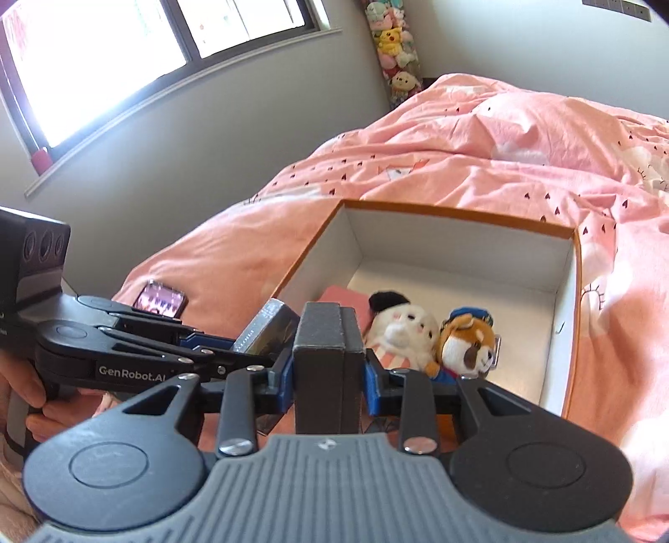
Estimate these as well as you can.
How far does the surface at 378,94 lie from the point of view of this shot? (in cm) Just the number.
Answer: 182.7
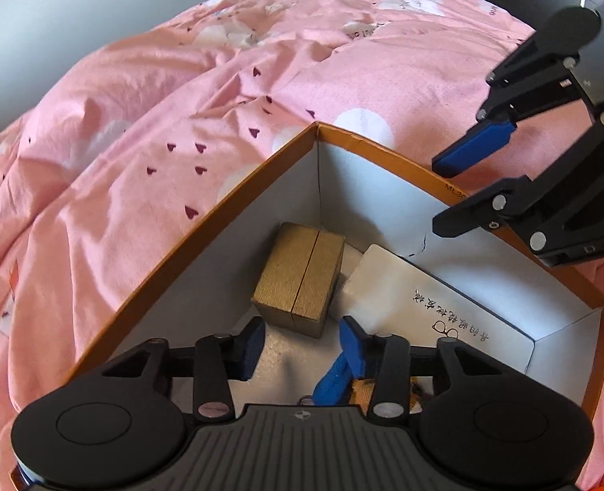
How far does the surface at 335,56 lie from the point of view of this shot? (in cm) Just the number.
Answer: 27.8
